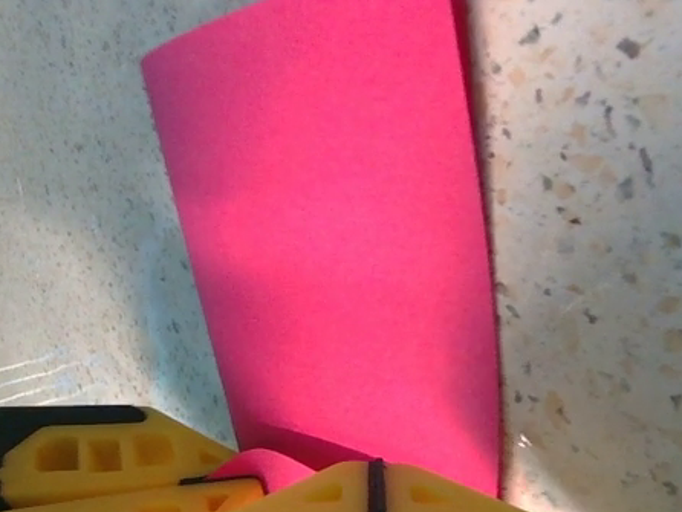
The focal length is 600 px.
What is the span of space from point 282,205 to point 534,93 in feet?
0.210

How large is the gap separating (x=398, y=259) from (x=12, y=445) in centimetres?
11.0

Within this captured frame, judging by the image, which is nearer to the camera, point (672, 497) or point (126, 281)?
point (672, 497)

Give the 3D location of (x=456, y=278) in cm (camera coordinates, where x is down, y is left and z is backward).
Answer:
(0.4, -1.9, -9.7)

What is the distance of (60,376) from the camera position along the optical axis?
0.355 m

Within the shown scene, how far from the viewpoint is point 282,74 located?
0.394 feet

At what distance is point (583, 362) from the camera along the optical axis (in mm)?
82

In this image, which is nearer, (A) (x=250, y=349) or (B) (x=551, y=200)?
(B) (x=551, y=200)

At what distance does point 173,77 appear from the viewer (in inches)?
6.10

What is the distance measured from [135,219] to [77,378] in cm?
15.5

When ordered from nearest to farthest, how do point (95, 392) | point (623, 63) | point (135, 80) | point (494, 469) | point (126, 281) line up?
point (623, 63)
point (494, 469)
point (135, 80)
point (126, 281)
point (95, 392)

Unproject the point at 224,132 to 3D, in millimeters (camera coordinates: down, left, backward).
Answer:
(-29, 27, -141)

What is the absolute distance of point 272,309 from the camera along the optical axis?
0.143 metres

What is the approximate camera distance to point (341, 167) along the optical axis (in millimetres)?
112

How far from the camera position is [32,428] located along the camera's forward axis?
0.154 meters

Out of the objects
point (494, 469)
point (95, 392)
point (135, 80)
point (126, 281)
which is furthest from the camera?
point (95, 392)

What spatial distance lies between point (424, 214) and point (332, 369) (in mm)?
45

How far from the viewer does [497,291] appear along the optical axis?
0.092 meters

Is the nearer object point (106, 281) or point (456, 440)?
point (456, 440)

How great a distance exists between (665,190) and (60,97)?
0.238 metres

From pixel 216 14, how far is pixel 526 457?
0.116 m

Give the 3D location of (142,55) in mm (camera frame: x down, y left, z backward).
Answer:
(-58, 57, -176)

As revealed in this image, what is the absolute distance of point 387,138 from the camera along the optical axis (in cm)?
10.2
